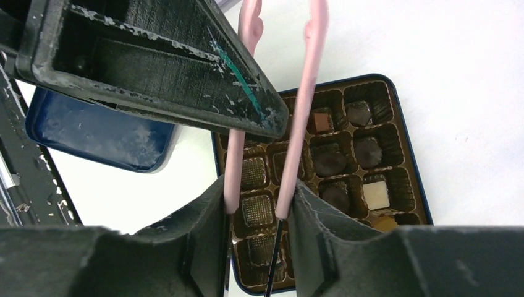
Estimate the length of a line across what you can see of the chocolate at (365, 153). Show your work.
True span ≈ 2.8 cm
Endpoints: (355, 155), (381, 151)
Span in the image = √((381 − 355)² + (155 − 151)²) = 26 px
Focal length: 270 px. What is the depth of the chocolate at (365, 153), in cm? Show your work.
Depth = focal length × true span / span in the image = 270 × 2.8 / 26 = 29.1 cm
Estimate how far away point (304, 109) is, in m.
0.106
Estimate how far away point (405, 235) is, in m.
0.035
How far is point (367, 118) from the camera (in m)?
0.280
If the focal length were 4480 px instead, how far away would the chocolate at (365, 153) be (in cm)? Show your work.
Depth = focal length × true span / span in the image = 4480 × 2.8 / 26 = 482.5 cm
